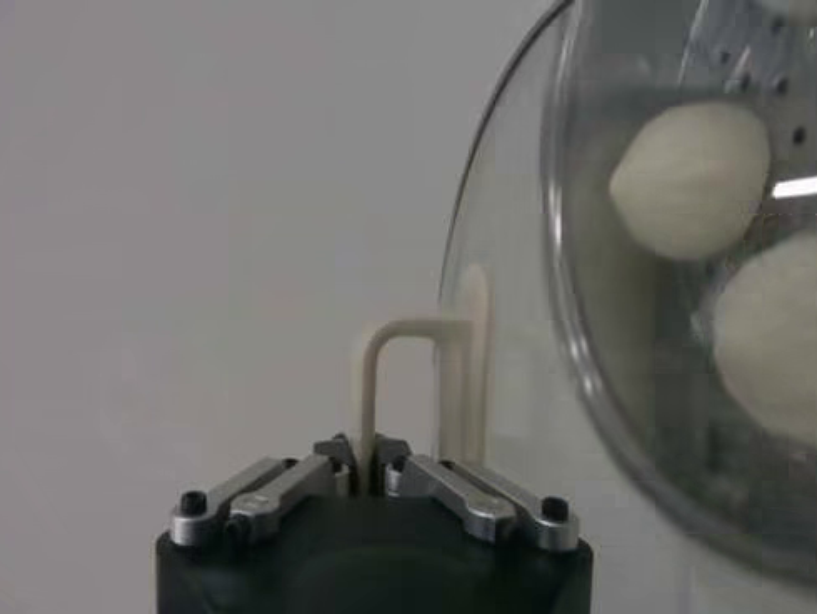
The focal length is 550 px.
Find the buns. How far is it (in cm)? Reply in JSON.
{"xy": [692, 176], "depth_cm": 24.5}
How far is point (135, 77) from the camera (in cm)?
46.7
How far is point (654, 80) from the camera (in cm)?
28.0
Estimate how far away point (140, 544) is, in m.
0.523
